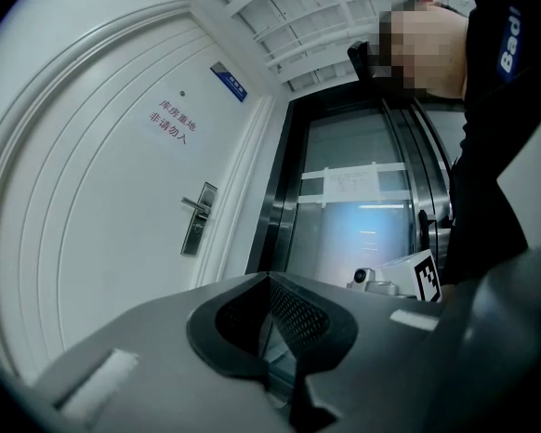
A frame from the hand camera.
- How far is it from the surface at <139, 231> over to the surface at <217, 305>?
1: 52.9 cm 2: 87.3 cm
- 1
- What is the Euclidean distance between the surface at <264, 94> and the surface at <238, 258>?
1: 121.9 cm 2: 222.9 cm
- 1
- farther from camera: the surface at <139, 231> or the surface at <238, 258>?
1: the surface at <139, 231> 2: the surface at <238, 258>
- 2
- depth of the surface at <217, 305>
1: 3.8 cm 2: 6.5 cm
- 2
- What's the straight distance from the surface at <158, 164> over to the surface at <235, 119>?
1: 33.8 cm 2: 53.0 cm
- 2
